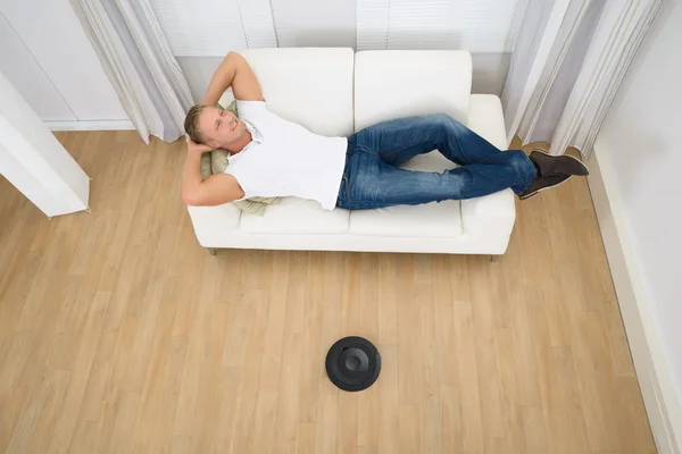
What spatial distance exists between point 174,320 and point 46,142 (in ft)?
3.51

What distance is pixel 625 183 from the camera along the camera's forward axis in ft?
7.79

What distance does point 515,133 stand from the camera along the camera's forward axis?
8.87ft

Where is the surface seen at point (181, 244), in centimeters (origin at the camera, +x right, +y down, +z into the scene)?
(-82, 9, 262)

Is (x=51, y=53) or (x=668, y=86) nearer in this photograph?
(x=668, y=86)

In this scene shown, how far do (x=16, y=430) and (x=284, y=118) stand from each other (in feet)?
5.85

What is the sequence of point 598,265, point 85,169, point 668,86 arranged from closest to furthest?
1. point 668,86
2. point 598,265
3. point 85,169

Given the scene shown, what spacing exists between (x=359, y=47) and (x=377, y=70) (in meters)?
0.40

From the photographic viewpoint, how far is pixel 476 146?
218 centimetres

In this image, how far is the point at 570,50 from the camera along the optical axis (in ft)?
7.59

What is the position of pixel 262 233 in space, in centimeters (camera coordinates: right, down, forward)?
(-35, 3, 228)

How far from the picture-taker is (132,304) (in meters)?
2.46

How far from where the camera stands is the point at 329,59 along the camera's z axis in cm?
222

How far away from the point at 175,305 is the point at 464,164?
4.93ft

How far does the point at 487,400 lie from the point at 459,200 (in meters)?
0.86

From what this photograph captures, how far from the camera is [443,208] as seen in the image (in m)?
2.25

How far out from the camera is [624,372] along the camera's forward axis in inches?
85.3

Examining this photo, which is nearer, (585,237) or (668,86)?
(668,86)

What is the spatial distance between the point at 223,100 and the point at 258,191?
541mm

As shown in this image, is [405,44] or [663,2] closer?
[663,2]

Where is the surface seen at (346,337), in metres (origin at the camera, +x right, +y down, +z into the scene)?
(0.02, 0.49, 2.28)

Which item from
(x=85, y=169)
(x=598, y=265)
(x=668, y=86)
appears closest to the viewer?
(x=668, y=86)

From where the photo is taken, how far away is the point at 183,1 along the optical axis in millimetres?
2391
